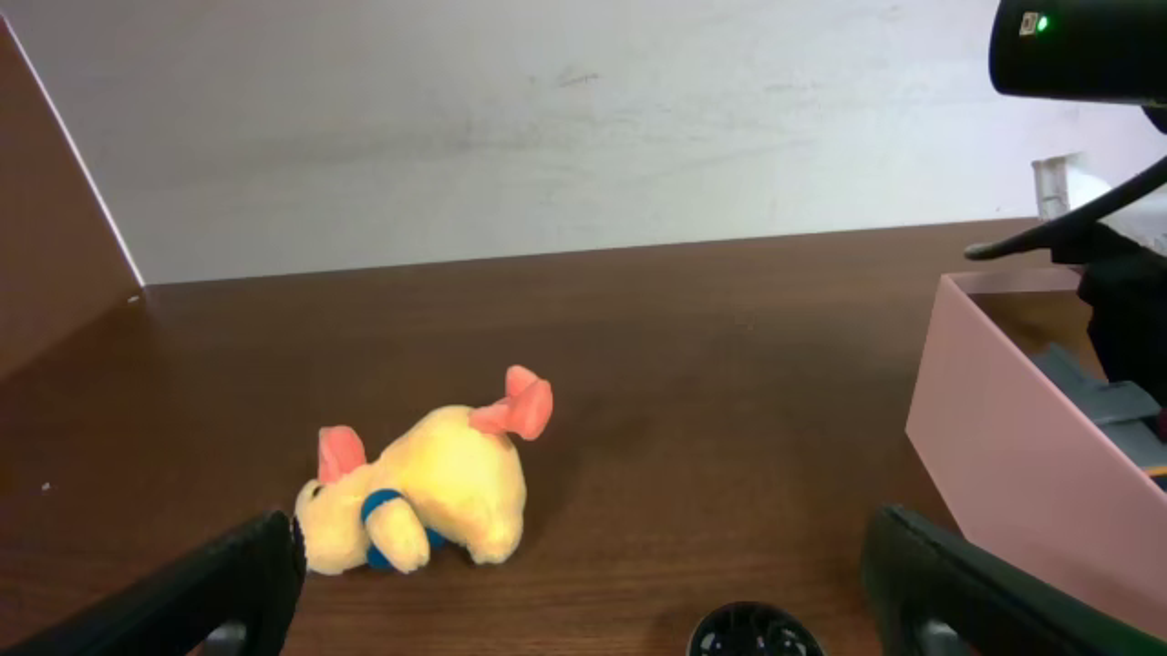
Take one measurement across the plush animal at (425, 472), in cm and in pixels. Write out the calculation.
Actual size ≈ 11.7 cm
Edge pixels: (305, 484), (518, 463)
Size in pixels = √((518 − 305)² + (484 − 463)²) = 214 px
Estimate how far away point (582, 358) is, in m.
0.45
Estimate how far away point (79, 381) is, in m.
0.50
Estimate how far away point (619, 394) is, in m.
0.41
